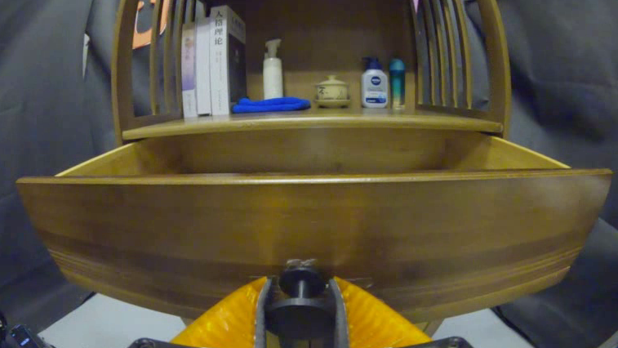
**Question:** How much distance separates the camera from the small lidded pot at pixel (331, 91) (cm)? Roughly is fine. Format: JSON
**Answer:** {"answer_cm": 53}

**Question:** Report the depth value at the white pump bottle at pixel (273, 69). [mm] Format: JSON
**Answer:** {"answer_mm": 548}

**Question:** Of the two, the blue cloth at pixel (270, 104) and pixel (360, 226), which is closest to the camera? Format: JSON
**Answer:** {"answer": "pixel (360, 226)"}

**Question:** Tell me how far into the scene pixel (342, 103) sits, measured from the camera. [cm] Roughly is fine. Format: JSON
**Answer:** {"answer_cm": 55}

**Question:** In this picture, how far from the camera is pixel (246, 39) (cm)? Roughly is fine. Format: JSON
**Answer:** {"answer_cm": 56}

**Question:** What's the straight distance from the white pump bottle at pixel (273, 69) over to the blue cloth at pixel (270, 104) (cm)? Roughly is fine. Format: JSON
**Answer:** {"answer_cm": 13}

